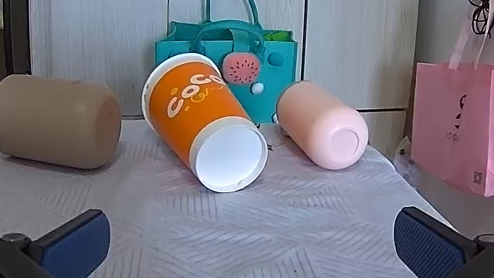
Input: To retreat from the pink cup located at x=332, y=134, should a gripper at the image's centre head left or right in the picture?
A) right B) left
Output: B
Input: If a robot wrongly reported which side of the orange paper cup located at x=190, y=107 the pink cup located at x=332, y=134 is on, what did it report, left or right?
A) right B) left
Output: B
Input: After spinning the image a half circle, would the pink paper bag located at x=460, y=137 lie left or right of centre?
A) right B) left
Output: B
